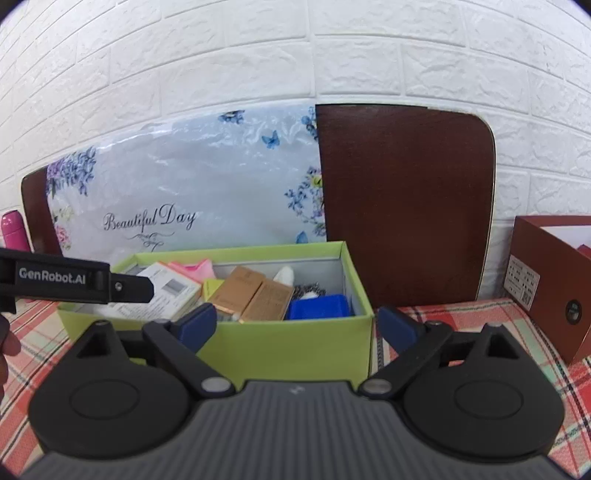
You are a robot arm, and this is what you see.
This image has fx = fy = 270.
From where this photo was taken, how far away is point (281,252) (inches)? 12 in
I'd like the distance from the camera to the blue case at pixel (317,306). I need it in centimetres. 23 cm
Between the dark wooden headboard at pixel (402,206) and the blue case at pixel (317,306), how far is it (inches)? 6 in
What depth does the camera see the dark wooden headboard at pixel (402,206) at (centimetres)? 29 cm
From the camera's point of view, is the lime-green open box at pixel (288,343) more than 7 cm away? yes
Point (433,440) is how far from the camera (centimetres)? 4 cm
